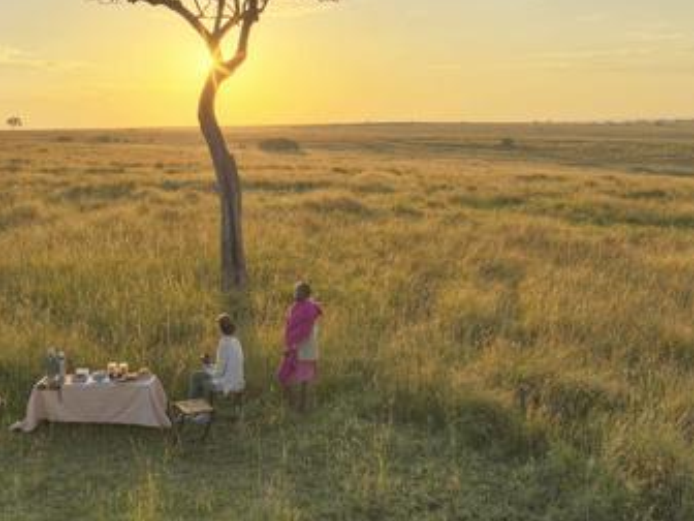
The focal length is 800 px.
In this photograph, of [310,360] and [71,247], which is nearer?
[310,360]

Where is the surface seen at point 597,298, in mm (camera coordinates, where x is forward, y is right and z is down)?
(13818, 4018, 578)

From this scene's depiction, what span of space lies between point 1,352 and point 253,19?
799 cm

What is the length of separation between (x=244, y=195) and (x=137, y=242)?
1183 centimetres

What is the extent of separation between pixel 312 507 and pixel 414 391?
2496 millimetres

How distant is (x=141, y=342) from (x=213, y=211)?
1484 centimetres

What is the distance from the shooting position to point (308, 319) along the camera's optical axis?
28.8 ft

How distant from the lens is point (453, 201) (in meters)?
31.1

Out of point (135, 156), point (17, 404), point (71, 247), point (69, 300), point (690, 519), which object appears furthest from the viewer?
point (135, 156)

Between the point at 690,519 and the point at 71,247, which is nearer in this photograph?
the point at 690,519

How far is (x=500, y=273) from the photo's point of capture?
16846mm

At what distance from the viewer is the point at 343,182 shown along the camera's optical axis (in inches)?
1450

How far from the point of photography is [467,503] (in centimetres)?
747

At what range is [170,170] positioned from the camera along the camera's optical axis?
4295 cm

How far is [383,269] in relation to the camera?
53.0 feet

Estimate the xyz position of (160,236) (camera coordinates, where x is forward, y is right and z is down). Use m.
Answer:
(19.05, -4.65, -0.60)

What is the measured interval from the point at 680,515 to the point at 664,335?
4.73m

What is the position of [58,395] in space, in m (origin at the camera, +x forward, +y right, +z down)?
(8.24, -3.07, 1.41)

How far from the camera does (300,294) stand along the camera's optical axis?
356 inches

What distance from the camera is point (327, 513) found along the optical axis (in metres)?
7.14

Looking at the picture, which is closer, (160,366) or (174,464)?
(174,464)

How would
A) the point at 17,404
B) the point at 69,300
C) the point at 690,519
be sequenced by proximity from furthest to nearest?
the point at 69,300 → the point at 17,404 → the point at 690,519

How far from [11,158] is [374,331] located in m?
45.3
